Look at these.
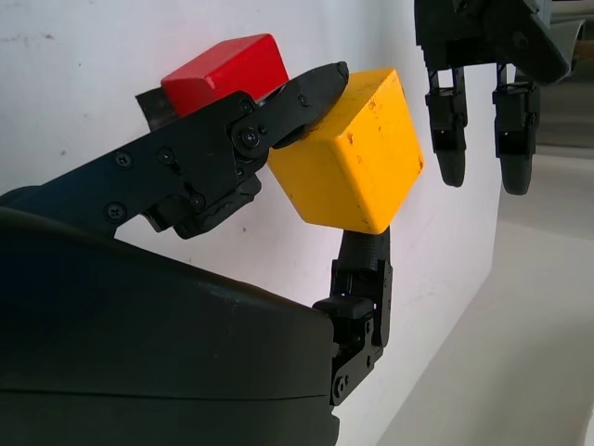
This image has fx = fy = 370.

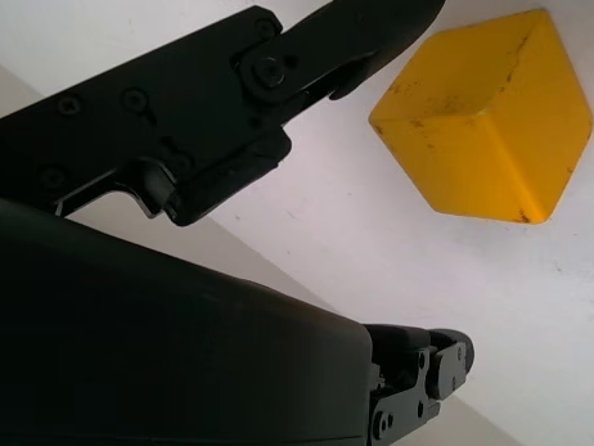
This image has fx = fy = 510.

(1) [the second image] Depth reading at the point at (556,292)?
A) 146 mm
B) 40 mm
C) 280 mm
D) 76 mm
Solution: C)
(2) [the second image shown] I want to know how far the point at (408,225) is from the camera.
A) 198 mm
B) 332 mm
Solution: B)
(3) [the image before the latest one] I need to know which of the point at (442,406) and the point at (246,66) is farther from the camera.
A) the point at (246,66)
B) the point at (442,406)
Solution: B)
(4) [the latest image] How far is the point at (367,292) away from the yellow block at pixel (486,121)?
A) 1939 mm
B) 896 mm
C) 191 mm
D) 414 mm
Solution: D)
